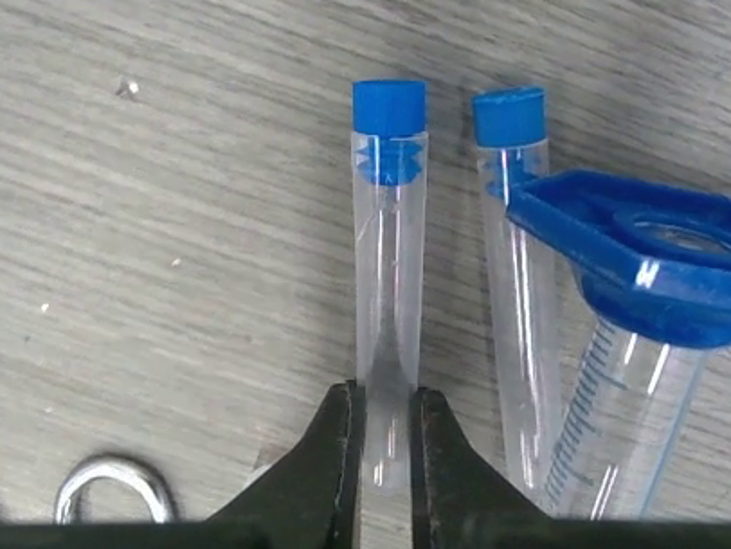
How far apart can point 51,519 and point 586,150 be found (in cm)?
15.3

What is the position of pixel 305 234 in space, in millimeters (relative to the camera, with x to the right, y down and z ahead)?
(-12, -8, 146)

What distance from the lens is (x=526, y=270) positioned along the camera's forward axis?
136 mm

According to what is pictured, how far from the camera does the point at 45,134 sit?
5.73 inches

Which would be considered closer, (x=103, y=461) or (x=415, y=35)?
(x=415, y=35)

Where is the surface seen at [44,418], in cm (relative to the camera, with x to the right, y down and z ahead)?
(-7.5, 3.4, 16.7)

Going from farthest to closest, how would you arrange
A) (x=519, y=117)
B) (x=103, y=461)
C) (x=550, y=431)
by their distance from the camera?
(x=103, y=461), (x=550, y=431), (x=519, y=117)

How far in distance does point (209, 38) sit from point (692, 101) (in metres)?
0.090

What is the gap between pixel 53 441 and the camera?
16.9 cm

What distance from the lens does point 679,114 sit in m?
0.130

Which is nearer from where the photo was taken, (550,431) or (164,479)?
(550,431)

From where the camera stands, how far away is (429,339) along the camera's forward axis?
15.0 centimetres

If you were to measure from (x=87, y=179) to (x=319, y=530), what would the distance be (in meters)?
0.102

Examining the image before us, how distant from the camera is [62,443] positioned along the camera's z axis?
168mm

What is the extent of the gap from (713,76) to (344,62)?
0.222 feet

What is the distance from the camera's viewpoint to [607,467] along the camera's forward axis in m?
0.126

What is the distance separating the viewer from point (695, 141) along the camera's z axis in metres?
0.132

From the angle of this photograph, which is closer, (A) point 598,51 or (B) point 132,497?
(A) point 598,51

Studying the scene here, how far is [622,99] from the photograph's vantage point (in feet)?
0.429

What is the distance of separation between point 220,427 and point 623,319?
0.096m

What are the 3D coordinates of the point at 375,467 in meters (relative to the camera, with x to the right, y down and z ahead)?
(0.002, 0.041, 0.148)

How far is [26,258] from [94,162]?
2.7 centimetres

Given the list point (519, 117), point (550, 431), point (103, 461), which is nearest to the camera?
point (519, 117)
